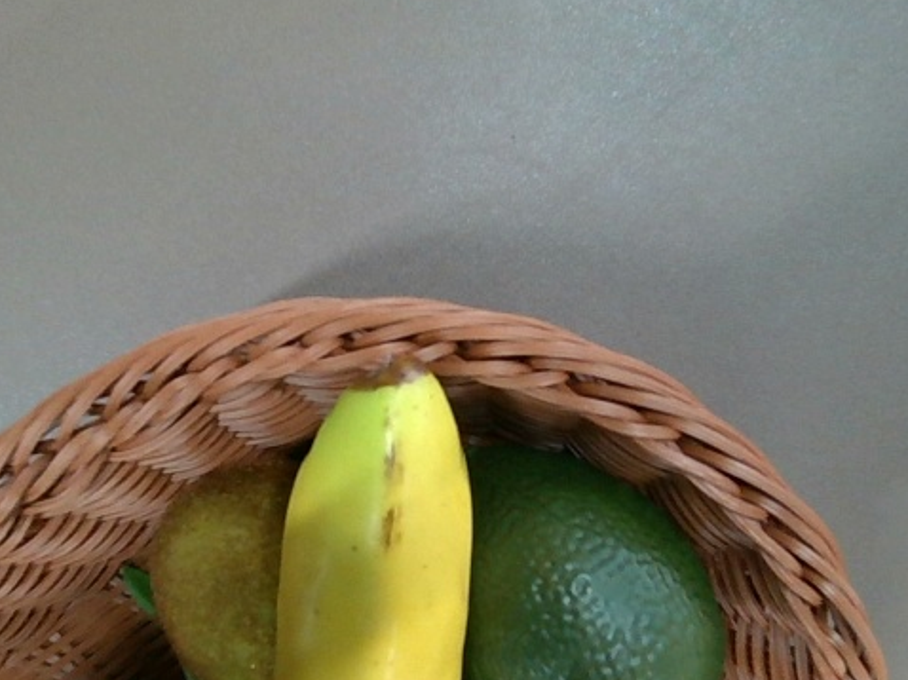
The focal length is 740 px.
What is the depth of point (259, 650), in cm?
17.1
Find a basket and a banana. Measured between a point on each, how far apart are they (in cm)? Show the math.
Basket: pixel (4, 675), depth ≈ 22.3 cm
Banana: pixel (375, 551), depth ≈ 13.9 cm
Offset across the image ≈ 13.1 cm
Depth offset = 22.3 − 13.9 = 8.4 cm
Straight-line distance = √(offset across the image² + depth offset²) = √(13.1² + 8.4²) = 15.6 cm
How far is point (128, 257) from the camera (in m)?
0.211
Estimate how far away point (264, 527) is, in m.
0.170
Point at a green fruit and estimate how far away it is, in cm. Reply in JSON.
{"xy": [589, 587], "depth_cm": 15.7}
